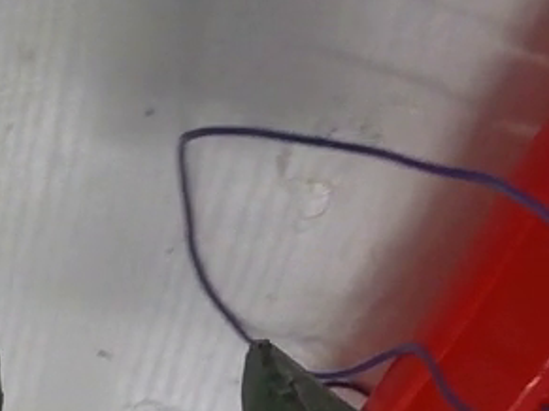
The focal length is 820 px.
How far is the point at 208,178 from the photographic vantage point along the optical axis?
19.5cm

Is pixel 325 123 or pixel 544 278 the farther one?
pixel 325 123

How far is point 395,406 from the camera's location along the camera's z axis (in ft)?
0.610

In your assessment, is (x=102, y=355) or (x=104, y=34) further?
(x=102, y=355)

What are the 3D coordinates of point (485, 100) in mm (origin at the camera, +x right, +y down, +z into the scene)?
(44, -22, 189)

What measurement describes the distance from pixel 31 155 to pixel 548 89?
116 millimetres

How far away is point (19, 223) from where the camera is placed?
0.199 m

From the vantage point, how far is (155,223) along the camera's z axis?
200 mm

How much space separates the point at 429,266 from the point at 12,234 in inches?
4.08

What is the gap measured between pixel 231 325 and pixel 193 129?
0.055m

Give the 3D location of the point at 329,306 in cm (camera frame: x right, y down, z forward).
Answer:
(1.3, 2.6, 21.1)

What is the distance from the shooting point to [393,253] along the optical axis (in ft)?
0.672

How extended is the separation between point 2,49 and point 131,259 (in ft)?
0.197

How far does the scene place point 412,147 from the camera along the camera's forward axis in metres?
0.193

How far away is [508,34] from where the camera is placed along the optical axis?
18.3cm

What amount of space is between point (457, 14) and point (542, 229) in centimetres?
4.9

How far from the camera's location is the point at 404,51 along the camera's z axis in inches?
7.23

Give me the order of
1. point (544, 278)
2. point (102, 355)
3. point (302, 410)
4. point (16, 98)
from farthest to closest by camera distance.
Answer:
1. point (102, 355)
2. point (16, 98)
3. point (544, 278)
4. point (302, 410)

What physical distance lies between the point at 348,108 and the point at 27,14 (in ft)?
0.243

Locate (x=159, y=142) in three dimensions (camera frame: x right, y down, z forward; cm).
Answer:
(-2.7, -1.5, 19.1)

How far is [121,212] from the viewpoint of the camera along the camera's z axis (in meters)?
0.198

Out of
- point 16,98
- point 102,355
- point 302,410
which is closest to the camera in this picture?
point 302,410
